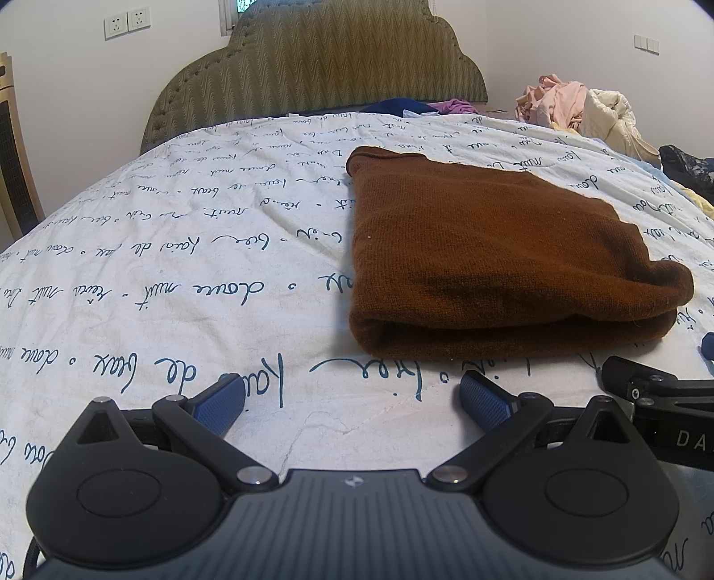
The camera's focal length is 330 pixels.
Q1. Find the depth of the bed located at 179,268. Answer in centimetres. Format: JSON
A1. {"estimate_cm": 22.4}

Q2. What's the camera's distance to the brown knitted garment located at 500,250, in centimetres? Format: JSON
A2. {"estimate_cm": 15.3}

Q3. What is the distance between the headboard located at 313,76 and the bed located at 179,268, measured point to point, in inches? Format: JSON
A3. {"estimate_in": 52.7}

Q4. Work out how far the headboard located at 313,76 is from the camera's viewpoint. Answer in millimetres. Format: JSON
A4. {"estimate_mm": 1202}

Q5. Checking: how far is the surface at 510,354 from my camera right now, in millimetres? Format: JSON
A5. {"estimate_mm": 147}

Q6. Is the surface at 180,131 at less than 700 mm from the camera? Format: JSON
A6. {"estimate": false}

